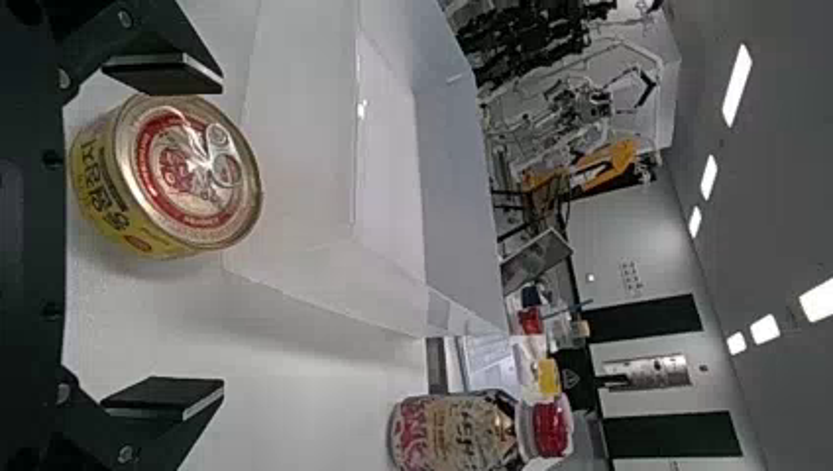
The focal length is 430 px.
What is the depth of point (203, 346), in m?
0.212
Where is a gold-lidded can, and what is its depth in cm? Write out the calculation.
Pixel: (164, 163)
Endpoints: (77, 194), (251, 155)
Size in the image = √((251 − 77)² + (194 − 155)²) = 178 px
True size ≈ 7.7 cm
Distance from the camera = focal length × true size ÷ size in the image = 430 × 7.7 ÷ 178 = 18.6 cm
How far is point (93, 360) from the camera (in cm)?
16.6
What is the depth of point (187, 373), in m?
0.201
